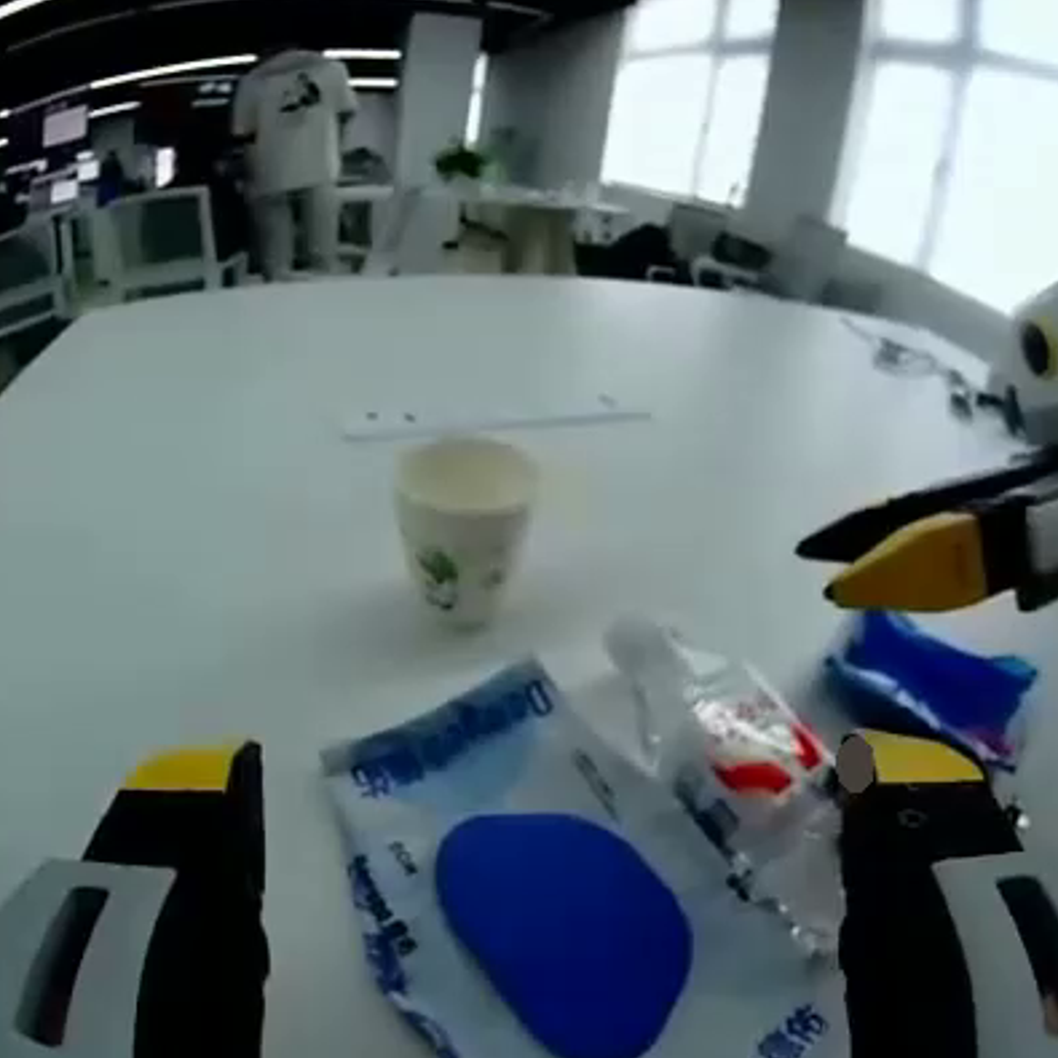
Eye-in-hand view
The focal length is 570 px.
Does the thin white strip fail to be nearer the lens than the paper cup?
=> Yes.
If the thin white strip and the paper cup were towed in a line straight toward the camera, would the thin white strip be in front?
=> No.
